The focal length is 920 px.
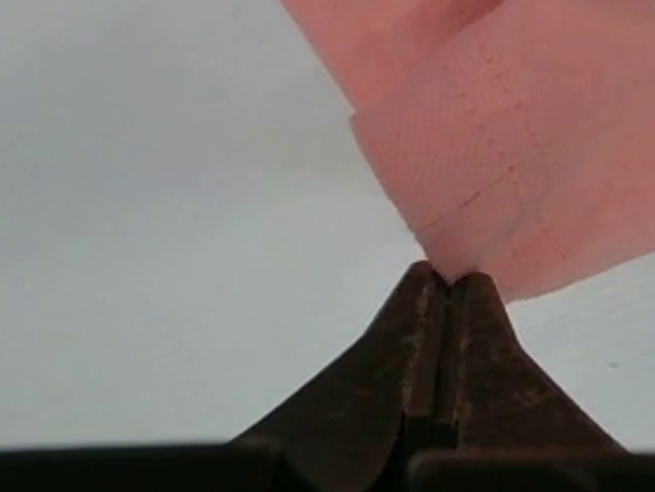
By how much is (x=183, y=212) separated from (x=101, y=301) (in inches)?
1.61

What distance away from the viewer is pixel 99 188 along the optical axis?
0.224m

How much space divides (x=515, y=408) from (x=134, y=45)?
0.137m

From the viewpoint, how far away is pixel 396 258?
216 mm

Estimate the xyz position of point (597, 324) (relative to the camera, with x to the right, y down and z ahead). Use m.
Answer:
(0.064, 0.019, 0.214)

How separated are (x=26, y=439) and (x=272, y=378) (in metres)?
0.086

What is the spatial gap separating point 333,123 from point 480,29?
0.043m

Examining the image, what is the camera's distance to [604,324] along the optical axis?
213 mm

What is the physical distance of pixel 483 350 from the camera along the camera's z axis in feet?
0.335

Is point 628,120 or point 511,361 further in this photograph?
point 628,120

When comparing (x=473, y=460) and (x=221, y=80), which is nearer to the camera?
(x=473, y=460)

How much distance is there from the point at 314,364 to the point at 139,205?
6.0cm

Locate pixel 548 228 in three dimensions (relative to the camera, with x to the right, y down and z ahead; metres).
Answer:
(0.043, -0.003, 0.176)

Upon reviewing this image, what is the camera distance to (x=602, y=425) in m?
0.234

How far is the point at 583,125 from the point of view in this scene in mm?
165

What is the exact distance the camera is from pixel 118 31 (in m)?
0.196

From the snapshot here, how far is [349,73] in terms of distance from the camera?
0.611ft

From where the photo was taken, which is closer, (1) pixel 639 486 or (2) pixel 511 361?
(1) pixel 639 486

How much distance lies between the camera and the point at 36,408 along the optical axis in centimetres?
28.2

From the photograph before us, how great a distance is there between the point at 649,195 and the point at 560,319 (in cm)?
5.2

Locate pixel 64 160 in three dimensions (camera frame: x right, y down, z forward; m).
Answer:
(-0.059, -0.020, 0.221)

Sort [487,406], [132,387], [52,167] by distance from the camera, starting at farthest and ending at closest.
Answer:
[132,387], [52,167], [487,406]

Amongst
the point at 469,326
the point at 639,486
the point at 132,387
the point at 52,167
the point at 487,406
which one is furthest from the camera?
the point at 132,387
